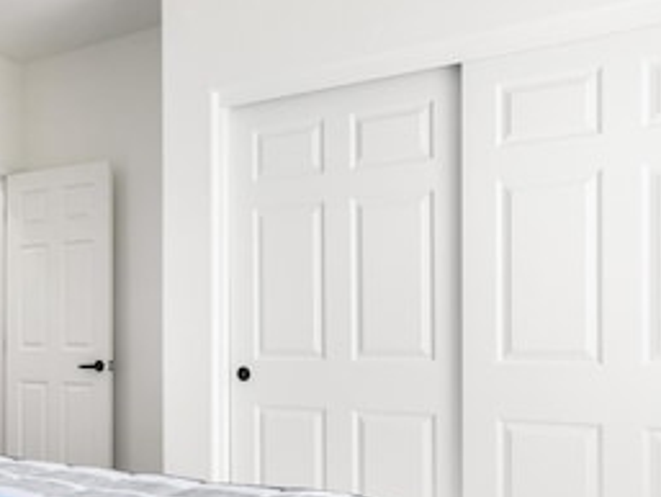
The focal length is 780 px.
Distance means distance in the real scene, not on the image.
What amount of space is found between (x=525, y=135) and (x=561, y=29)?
1.09 ft

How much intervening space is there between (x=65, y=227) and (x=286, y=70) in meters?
1.86

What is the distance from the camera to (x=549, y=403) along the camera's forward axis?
2.67 m

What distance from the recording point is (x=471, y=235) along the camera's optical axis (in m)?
2.82

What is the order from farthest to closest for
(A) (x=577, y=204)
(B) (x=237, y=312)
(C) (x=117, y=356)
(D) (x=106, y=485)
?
1. (C) (x=117, y=356)
2. (B) (x=237, y=312)
3. (A) (x=577, y=204)
4. (D) (x=106, y=485)

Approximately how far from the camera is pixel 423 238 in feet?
9.67

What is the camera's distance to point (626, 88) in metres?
2.69

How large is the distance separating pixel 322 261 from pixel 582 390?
1008 millimetres

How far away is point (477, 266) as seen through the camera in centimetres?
280

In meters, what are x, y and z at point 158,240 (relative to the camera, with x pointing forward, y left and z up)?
(4.15, 0.94, 0.04)

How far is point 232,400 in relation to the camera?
3.17 meters

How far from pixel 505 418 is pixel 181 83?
72.1 inches

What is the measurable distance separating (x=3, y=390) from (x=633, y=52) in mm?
3621

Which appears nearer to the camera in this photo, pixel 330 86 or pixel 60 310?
pixel 330 86

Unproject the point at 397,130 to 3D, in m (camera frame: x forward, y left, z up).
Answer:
(3.02, -0.22, 0.42)

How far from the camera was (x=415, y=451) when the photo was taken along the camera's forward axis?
286 centimetres

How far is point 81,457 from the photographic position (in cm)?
412

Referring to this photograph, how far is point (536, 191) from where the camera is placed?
276 cm

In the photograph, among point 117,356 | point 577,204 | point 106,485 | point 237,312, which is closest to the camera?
point 106,485

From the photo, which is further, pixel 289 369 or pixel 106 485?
pixel 289 369

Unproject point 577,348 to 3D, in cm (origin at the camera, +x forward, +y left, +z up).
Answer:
(267, -75, -33)

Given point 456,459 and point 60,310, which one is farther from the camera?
point 60,310

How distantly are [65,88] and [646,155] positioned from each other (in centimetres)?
318
